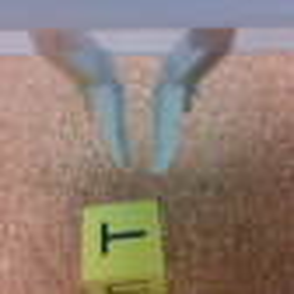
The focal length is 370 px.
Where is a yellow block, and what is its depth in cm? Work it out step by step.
Location: (124, 250)
Edge pixels: (85, 246), (159, 246)
Apparent size = 159 − 85 = 74 px
True size ≈ 3.2 cm
Distance from the camera = focal length × true size / apparent size = 370 × 3.2 / 74 = 16.0 cm
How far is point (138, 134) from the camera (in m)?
0.239
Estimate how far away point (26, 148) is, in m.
0.239
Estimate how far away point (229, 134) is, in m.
0.233
